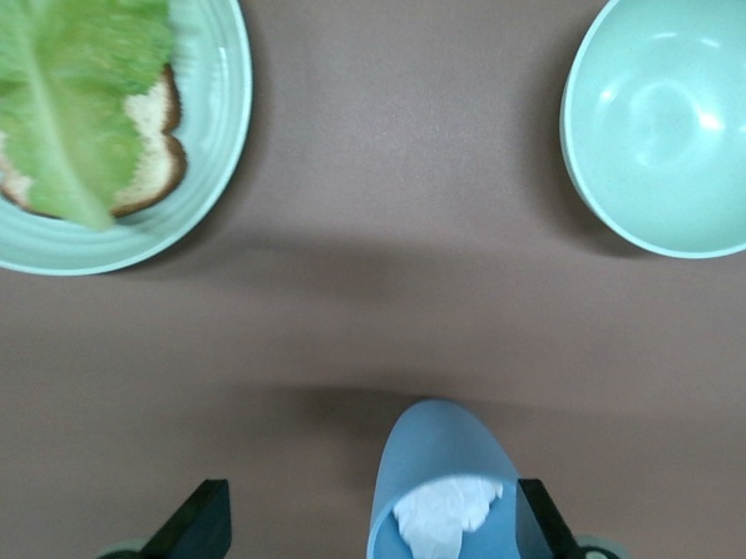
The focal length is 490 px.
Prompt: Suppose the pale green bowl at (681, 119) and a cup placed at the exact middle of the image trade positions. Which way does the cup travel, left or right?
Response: Right.

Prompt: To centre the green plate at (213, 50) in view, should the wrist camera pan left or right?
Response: Left.

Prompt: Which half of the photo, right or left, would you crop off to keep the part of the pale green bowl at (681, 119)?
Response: Left.

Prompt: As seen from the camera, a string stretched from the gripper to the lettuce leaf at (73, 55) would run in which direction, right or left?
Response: Left.

